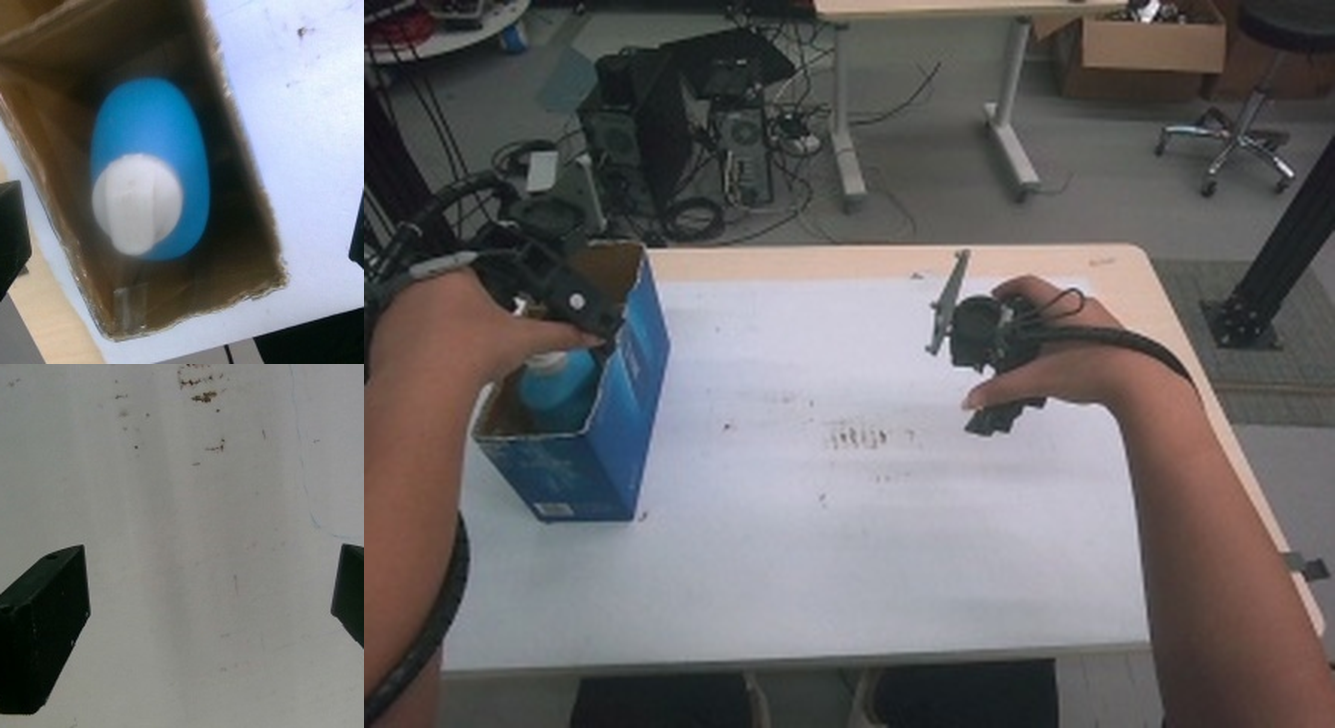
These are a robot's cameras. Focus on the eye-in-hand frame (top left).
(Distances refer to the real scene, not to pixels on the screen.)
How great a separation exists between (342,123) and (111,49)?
0.200 metres

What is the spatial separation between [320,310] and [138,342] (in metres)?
0.185

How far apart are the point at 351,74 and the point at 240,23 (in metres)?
0.101

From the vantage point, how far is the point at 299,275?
0.319 meters

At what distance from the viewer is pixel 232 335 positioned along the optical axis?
33.6 cm

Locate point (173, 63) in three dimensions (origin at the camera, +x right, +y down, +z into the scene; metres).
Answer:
(-0.008, -0.104, 0.287)

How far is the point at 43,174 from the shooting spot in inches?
5.97

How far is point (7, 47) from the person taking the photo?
0.138 m

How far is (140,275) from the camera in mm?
191

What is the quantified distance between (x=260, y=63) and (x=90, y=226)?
0.656ft

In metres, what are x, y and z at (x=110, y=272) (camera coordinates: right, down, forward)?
(-0.041, 0.051, 0.185)

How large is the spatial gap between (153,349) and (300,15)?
0.345 metres

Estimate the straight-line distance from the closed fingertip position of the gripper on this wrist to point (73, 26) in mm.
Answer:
101

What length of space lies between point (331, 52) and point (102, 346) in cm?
36.3

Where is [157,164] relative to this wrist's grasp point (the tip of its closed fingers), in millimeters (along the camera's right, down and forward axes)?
(-10, -14, 1)

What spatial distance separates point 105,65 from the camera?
260 mm

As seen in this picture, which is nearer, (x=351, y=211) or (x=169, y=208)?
(x=169, y=208)

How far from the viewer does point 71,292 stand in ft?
1.176

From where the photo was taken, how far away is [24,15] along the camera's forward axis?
0.659 feet

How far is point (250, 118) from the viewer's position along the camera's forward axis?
0.293 m

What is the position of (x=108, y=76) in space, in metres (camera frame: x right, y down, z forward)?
(-0.067, -0.095, 0.292)

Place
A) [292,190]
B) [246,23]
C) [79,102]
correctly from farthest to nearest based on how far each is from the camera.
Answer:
[292,190] → [246,23] → [79,102]

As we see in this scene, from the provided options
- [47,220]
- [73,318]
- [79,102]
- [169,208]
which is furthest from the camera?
[73,318]

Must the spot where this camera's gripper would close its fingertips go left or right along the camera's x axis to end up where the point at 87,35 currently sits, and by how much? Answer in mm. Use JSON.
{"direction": "left", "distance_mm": 51}

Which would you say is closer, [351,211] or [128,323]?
[128,323]

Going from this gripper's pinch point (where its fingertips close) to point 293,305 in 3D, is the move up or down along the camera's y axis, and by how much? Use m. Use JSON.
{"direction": "down", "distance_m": 0.112}
